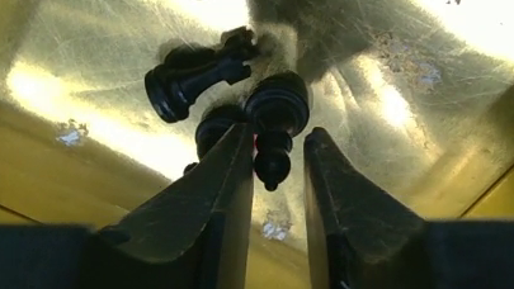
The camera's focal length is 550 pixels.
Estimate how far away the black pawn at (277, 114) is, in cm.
16.5
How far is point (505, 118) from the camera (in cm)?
16.5
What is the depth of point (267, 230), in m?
0.195
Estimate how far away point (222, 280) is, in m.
0.078
